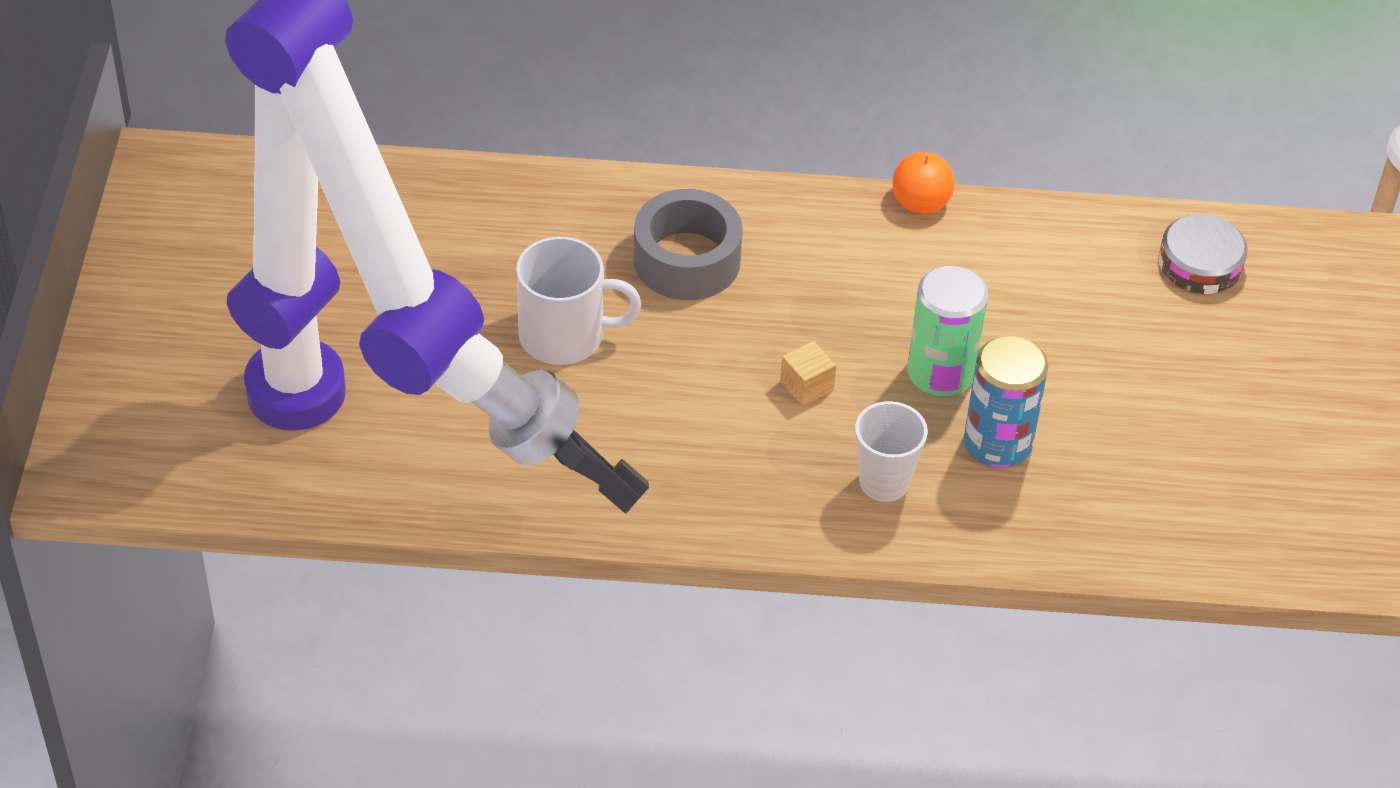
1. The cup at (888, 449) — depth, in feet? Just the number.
8.5
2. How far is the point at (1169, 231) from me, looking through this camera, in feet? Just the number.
9.0
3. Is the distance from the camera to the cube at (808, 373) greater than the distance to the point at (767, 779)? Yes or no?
No.
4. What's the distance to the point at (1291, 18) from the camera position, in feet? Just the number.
14.3
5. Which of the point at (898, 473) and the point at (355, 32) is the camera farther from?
point at (355, 32)
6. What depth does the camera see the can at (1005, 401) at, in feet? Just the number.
8.3
